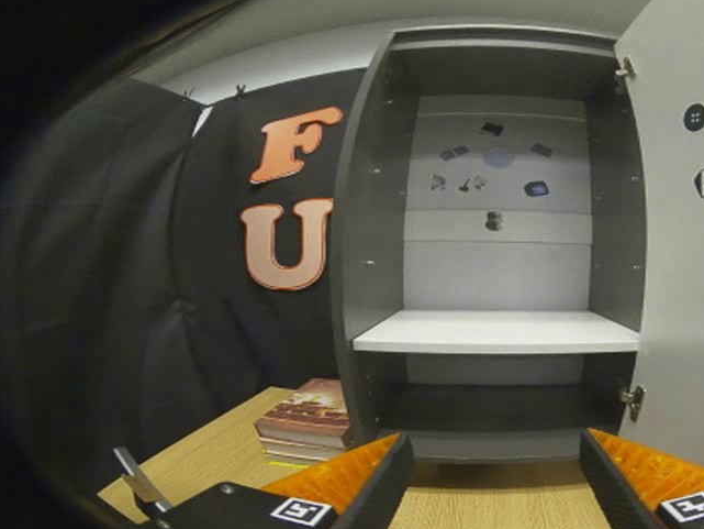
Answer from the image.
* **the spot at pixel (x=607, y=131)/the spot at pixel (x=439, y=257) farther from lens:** The spot at pixel (x=439, y=257).
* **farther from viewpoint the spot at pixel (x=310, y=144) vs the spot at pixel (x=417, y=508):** The spot at pixel (x=310, y=144).
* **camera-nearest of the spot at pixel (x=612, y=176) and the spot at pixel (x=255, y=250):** The spot at pixel (x=612, y=176).
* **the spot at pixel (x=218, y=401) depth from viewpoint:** 130 centimetres.
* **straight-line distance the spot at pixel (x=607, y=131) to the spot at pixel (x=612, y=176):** 11 centimetres.
